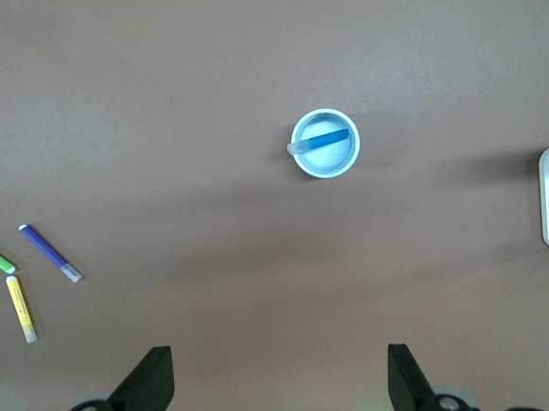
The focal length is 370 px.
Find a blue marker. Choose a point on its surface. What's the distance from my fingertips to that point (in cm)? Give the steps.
Where the fingertips would meet: pixel (280, 351), depth ≈ 16.4 cm
Blue marker: pixel (25, 230), depth ≈ 62.5 cm
Forward = object depth - fingertip depth = 62.5 - 16.4 = 46.1 cm
Right of the fingertips ≈ -47.0 cm
Down from the fingertips ≈ -3.9 cm
Distance = sqrt(forward^2 + right^2 + down^2) = sqrt(46.1^2 + (-47.0)^2 + (-3.9)^2) = 66.0 cm
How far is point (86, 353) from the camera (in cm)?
69.3
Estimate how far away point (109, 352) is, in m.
0.690
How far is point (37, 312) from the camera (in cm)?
67.6
